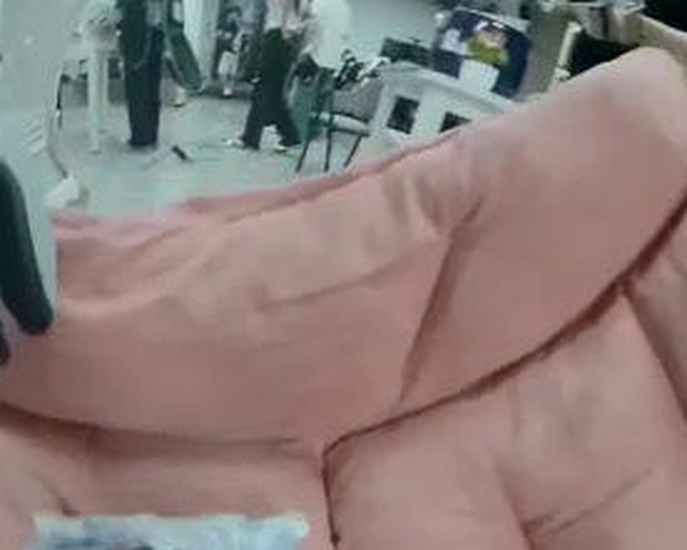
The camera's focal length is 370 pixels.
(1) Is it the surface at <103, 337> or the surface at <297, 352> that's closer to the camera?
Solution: The surface at <103, 337>
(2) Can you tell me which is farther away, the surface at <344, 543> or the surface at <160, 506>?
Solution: The surface at <344, 543>
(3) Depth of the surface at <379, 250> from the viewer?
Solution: Approx. 11.9 inches
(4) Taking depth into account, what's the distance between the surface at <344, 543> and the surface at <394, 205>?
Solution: Approx. 10.9 inches
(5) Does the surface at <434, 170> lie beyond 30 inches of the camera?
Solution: No
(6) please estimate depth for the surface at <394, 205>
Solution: Approx. 12.5 inches
